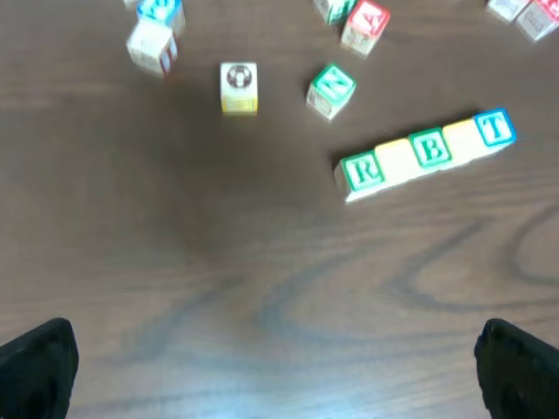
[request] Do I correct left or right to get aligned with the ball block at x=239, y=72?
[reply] That's left.
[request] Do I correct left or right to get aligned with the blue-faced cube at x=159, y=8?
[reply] That's left.
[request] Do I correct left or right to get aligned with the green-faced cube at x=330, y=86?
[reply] That's right.
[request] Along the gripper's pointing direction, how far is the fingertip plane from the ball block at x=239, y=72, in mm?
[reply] About 281 mm, forward only.
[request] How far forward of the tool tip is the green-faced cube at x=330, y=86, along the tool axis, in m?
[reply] 0.279 m in the pointing direction.
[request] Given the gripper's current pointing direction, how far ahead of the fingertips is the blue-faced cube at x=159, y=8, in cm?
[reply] Looks like 31.6 cm.
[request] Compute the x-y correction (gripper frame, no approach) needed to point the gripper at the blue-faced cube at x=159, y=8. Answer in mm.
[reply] It's 97 mm to the left and 60 mm up.
